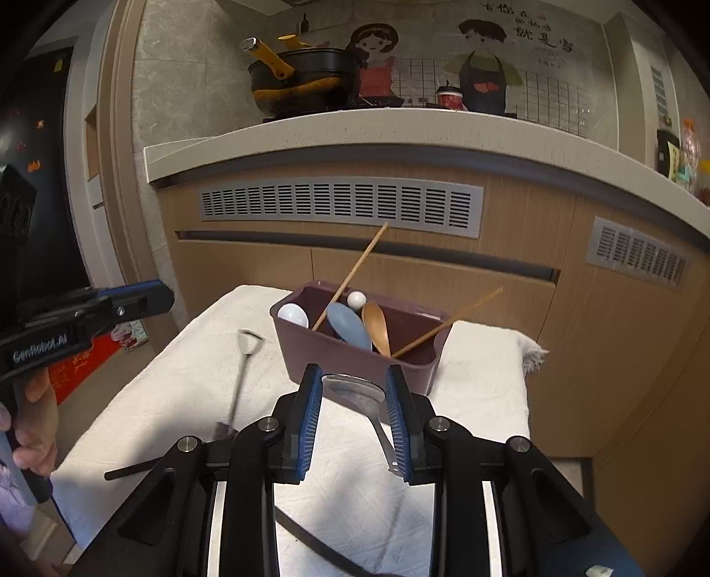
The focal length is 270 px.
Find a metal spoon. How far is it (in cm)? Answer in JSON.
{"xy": [355, 393], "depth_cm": 13.0}
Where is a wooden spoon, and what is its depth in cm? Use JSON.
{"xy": [376, 326], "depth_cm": 29.9}
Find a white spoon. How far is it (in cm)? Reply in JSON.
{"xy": [293, 315], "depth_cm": 30.6}
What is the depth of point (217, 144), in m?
0.42
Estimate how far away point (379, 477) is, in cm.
22.9
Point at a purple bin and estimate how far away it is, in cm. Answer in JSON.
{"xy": [311, 351], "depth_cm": 28.6}
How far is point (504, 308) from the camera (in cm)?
41.5
